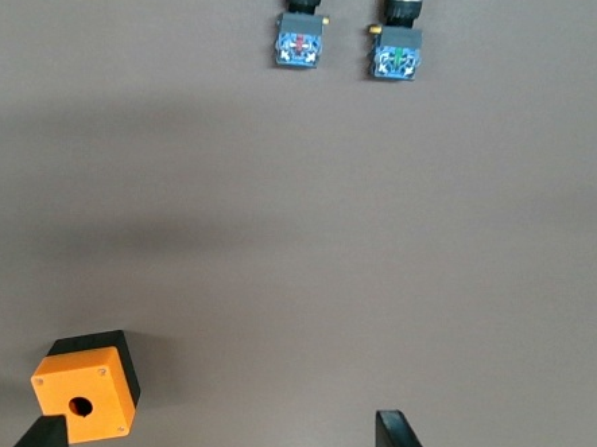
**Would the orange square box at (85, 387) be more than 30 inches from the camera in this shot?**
no

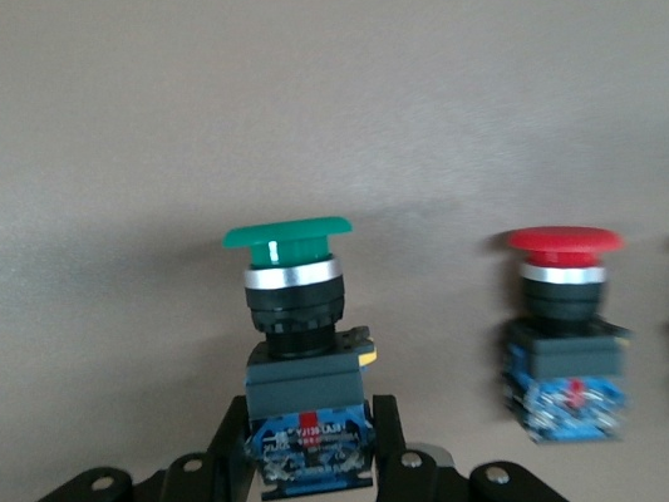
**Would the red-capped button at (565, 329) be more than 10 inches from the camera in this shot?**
no

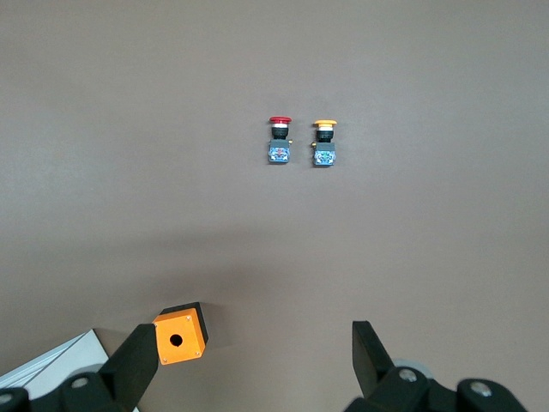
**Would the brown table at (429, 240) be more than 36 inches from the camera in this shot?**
no

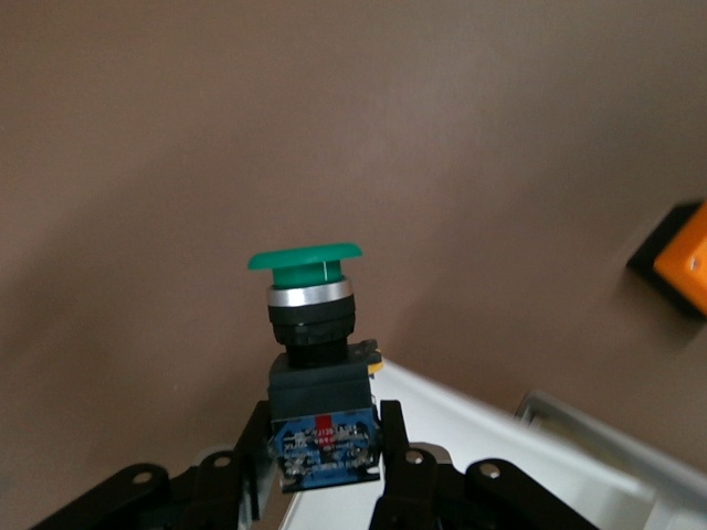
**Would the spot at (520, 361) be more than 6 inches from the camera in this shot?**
yes

